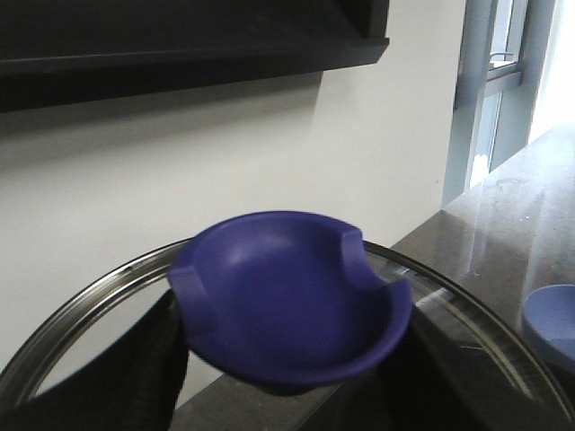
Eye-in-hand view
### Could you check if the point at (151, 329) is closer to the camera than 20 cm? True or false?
True.

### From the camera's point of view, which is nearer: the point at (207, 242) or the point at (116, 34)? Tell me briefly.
The point at (207, 242), I think.

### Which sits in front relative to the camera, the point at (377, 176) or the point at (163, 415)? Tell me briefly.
The point at (163, 415), it seems.

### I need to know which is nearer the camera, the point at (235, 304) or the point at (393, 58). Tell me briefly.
The point at (235, 304).

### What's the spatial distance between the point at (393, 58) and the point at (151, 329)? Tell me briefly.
approx 54.7 cm

